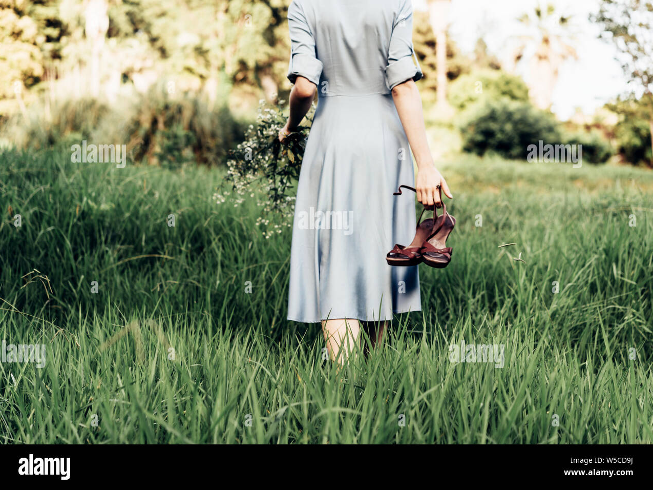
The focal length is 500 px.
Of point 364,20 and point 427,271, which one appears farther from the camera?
point 427,271

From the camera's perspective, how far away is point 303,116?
2121mm

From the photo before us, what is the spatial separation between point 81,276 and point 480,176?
1216 cm

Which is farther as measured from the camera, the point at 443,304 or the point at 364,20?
the point at 443,304

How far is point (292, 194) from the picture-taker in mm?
3836

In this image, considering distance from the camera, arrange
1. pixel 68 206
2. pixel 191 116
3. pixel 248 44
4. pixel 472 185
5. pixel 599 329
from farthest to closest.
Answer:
1. pixel 248 44
2. pixel 472 185
3. pixel 191 116
4. pixel 68 206
5. pixel 599 329

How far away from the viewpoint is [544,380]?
175cm

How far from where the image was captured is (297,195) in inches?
84.1

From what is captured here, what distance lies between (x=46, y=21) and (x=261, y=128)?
18.2m

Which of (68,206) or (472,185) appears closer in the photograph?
(68,206)

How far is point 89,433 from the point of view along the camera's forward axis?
1525 mm

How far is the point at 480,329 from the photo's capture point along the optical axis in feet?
7.78

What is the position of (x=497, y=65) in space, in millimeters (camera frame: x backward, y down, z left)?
(-33205, -11895, -11365)

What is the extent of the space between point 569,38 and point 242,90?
20199 millimetres

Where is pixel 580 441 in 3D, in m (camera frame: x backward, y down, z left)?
(-1.56, 0.61, -0.79)

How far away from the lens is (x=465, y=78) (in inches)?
856

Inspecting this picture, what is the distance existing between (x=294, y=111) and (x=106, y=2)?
17800 mm

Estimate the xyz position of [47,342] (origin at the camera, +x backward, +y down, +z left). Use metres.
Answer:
(-2.17, 0.42, 1.21)

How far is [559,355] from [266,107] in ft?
6.95

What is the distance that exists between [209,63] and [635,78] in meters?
16.0

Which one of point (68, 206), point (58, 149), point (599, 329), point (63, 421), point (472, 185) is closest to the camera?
point (63, 421)

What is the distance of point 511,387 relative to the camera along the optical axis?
1.72 meters

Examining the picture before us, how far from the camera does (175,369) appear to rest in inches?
72.9
